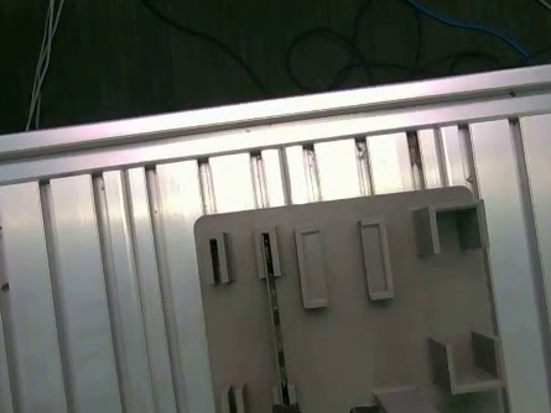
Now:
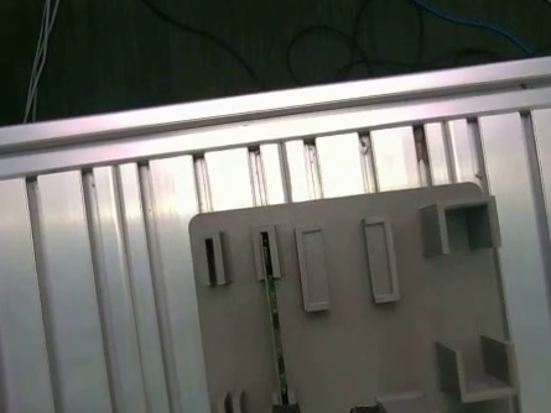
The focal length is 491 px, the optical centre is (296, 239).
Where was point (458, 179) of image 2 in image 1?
[450, 183]
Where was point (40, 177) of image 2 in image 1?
[52, 181]
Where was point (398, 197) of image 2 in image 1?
[392, 200]
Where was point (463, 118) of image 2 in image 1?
[455, 124]
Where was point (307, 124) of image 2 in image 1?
[306, 130]
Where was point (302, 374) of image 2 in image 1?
[301, 367]
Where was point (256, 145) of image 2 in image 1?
[258, 150]
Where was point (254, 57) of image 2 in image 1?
[254, 60]
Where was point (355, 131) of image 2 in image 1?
[352, 137]
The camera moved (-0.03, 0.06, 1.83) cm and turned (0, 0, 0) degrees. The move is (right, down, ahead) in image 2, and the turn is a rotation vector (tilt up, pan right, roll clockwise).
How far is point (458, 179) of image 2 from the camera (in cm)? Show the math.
In image 1: (450, 183)
Lens distortion: small
Without the rotation = (450, 183) rotated by (0, 0, 0) degrees = (450, 183)
Shift in x = 450 - 458 = -8 px, too small to triangulate
Depth: about 35.1 cm
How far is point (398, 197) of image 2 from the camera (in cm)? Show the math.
In image 1: (392, 200)
Lens distortion: small
Without the rotation = (392, 200) rotated by (0, 0, 0) degrees = (392, 200)
Shift in x = 392 - 398 = -6 px, too small to triangulate
Depth: about 34.3 cm
